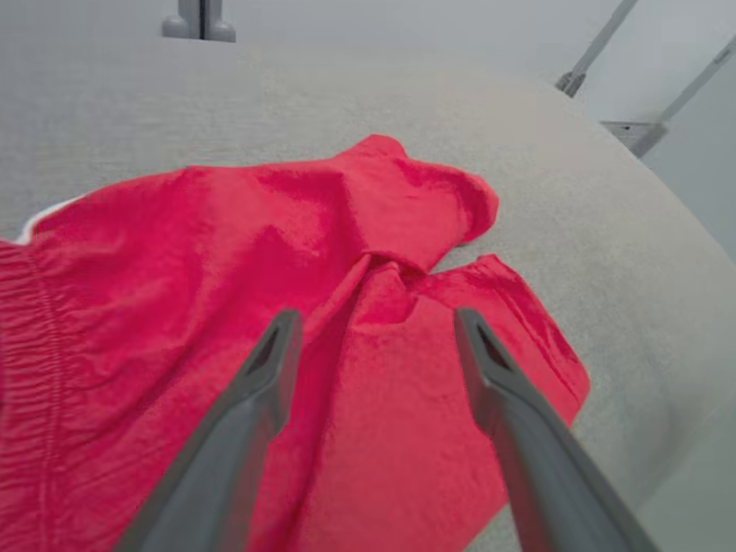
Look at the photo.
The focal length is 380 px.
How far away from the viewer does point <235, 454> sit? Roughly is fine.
roughly 0.07 meters
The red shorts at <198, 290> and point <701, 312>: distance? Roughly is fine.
roughly 0.45 meters
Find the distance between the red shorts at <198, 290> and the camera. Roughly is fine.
roughly 0.17 meters
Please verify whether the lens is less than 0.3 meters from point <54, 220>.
yes
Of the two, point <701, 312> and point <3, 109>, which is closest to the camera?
point <3, 109>
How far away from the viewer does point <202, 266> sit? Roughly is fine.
roughly 0.18 meters
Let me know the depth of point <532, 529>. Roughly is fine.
roughly 0.06 meters
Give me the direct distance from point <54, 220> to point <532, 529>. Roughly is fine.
roughly 0.20 meters
